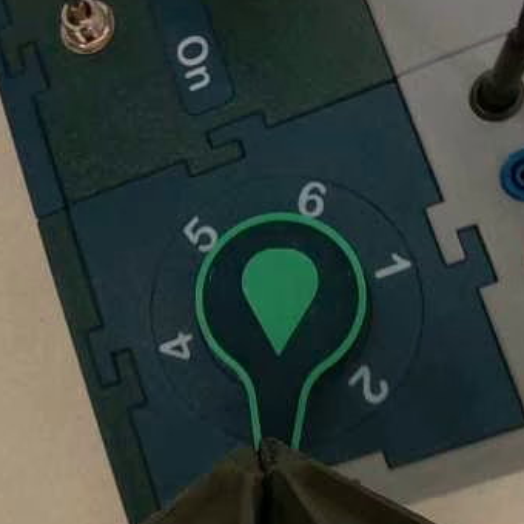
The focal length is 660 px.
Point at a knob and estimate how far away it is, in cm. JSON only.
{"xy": [281, 301], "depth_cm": 15.7}
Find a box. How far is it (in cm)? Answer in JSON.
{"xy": [250, 125], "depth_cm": 18.3}
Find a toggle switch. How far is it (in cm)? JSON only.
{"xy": [88, 23], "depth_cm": 18.8}
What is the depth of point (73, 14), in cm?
18.8
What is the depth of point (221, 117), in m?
0.185
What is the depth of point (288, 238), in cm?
15.9
